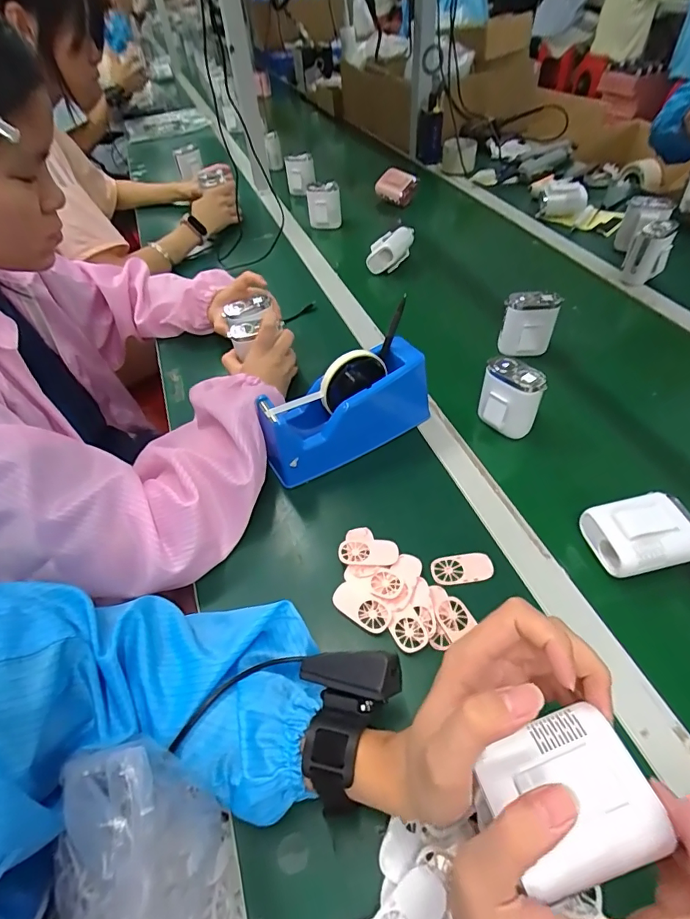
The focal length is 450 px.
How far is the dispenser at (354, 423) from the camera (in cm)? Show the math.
Edges: (266, 447), (426, 376)
Real span ≈ 20.5 cm
Apparent span = √((426 - 266)² + (447 - 376)²) = 175 px
Depth = focal length · real span / apparent span = 450 · 20.5 / 175 = 52.7 cm
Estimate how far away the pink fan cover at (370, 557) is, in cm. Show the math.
Edges: (338, 553), (399, 553)
Real span ≈ 6.1 cm
Apparent span = 399 - 338 = 61 px
Depth = focal length · real span / apparent span = 450 · 6.1 / 61 = 45.0 cm
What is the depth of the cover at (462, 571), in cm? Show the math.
Edges: (431, 573), (493, 565)
Real span ≈ 6.1 cm
Apparent span = √((493 - 431)² + (573 - 565)²) = 63 px
Depth = focal length · real span / apparent span = 450 · 6.1 / 63 = 43.6 cm
